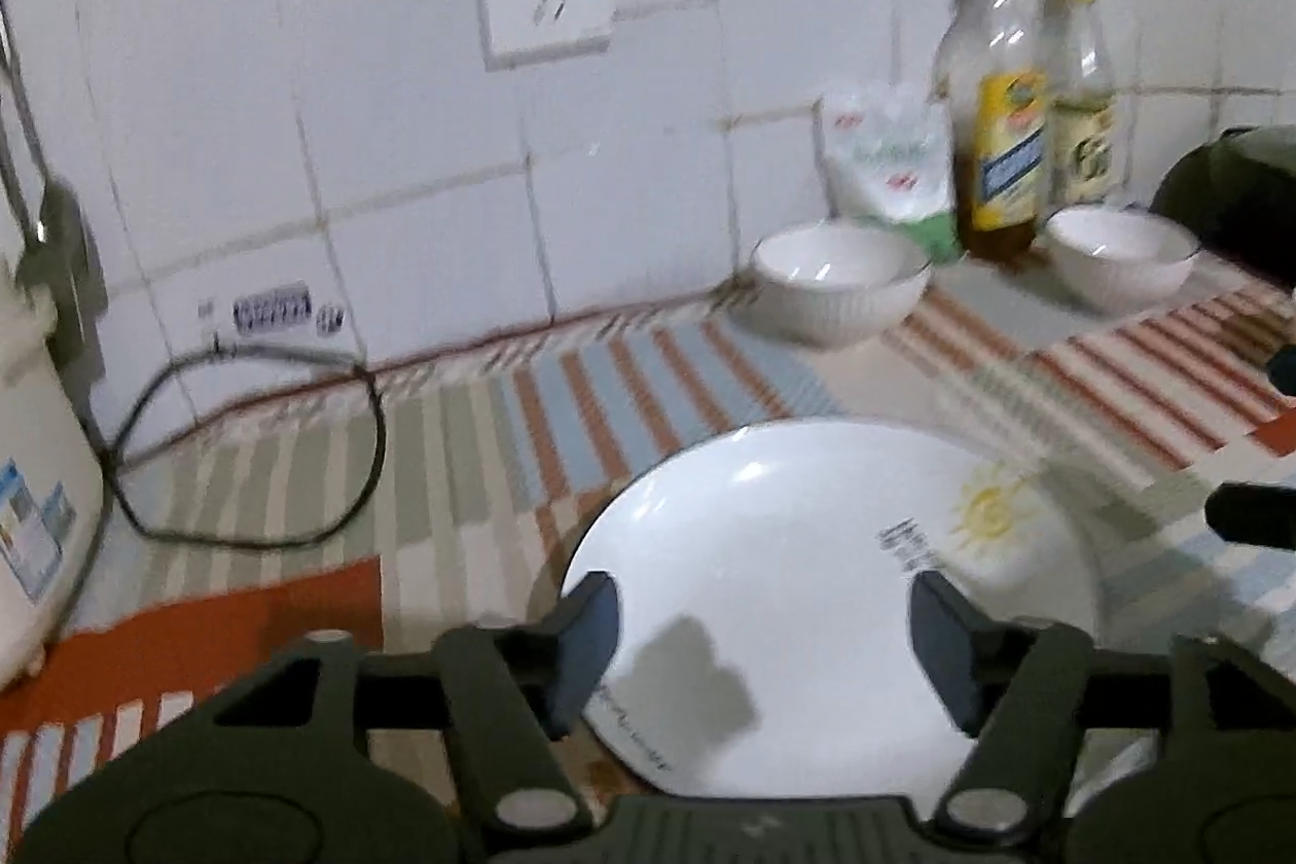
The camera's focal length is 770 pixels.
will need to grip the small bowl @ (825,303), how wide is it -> About 108mm
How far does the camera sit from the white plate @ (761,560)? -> About 332mm
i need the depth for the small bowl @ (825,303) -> About 474mm
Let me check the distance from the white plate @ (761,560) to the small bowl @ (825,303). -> About 197mm
